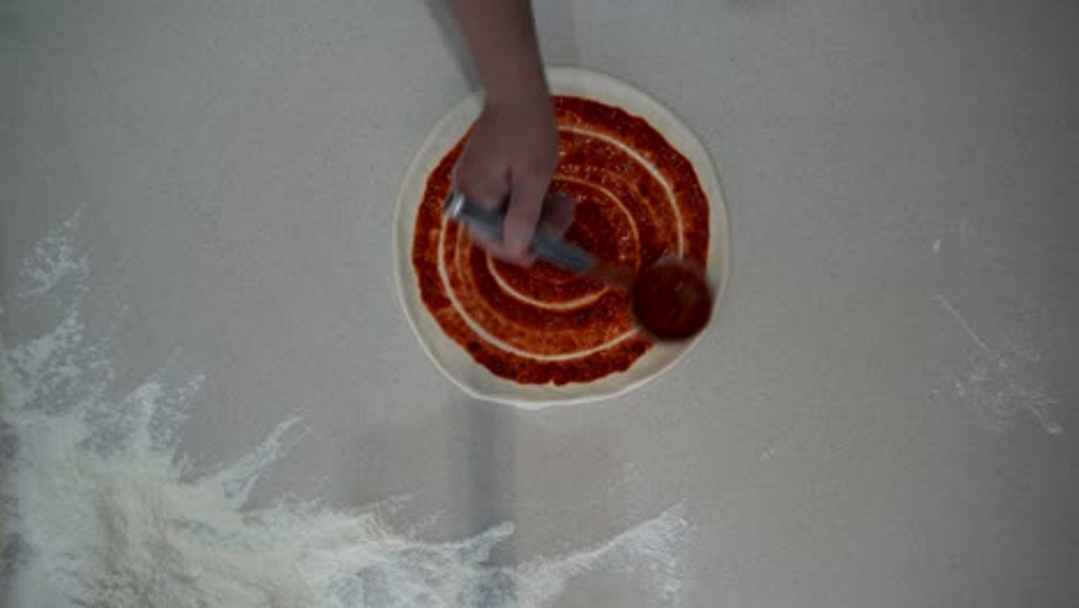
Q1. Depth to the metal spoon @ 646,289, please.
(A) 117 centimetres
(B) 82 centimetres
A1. (A)

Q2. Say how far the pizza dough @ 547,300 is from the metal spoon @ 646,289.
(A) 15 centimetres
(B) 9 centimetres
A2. (B)

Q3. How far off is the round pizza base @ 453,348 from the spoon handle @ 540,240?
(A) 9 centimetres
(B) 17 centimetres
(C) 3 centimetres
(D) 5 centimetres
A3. (B)

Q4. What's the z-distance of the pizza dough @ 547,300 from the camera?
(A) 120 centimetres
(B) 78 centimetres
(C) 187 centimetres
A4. (A)

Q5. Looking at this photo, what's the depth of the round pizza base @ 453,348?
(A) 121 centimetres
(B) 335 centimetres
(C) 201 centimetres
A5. (A)

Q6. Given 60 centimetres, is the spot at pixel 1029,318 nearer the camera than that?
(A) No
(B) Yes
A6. (A)

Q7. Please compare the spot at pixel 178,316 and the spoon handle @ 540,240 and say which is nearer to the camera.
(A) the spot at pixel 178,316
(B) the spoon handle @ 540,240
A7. (B)

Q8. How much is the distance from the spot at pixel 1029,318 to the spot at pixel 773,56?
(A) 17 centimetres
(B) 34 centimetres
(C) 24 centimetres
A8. (B)

